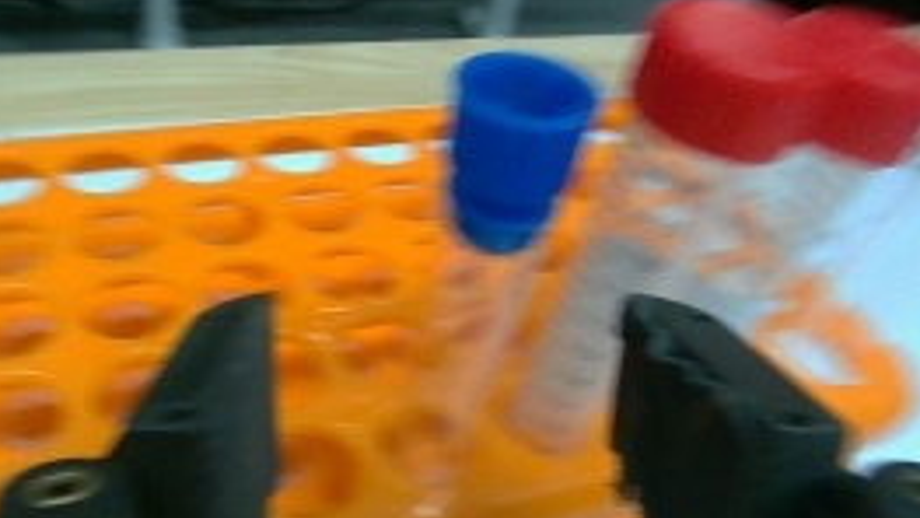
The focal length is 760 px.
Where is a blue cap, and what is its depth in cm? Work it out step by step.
Position in the image: (522, 99)
Edge pixels: (517, 251), (528, 59)
Size in pixels = sqrt((528 - 517)^2 + (251 - 59)^2) = 192 px
True size ≈ 2.2 cm
Depth = focal length * true size / size in pixels = 760 * 2.2 / 192 = 8.7 cm
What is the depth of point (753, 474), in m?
0.071
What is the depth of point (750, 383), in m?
0.077
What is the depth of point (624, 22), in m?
1.948
